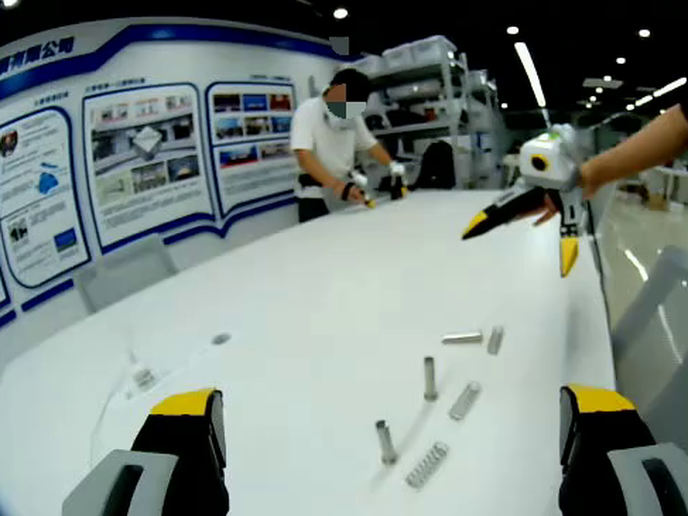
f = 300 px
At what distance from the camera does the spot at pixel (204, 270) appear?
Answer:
Maybe 93.7 centimetres.
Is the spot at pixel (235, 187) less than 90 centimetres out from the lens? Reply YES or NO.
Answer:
NO
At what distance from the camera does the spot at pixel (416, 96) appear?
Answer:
It's roughly 317.1 centimetres from the lens.
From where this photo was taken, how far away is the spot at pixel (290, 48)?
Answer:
Estimated at 242.5 centimetres.
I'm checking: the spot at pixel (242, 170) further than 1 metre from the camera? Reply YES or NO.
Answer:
YES
